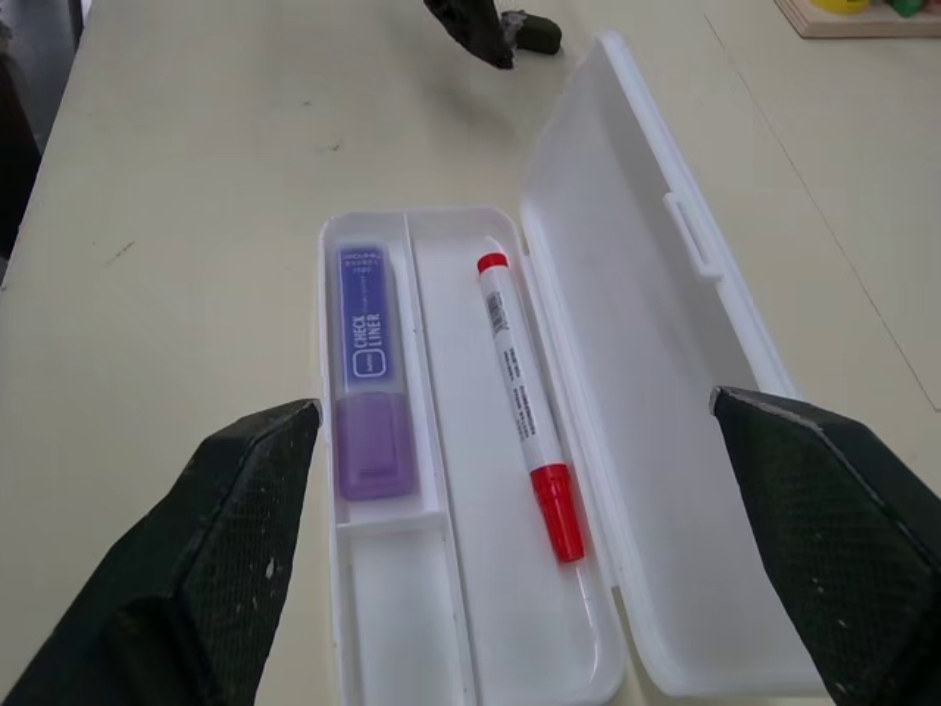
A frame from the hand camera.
If a tool must reach the purple marker at (374, 419) from the side facing the red marker at (547, 466), is that right or left, from the camera's view? Right
In which direction, leftward or rightward from the camera, would a sideways sweep of the purple marker at (374, 419) bring it into contact with the red marker at (547, 466)? Rightward
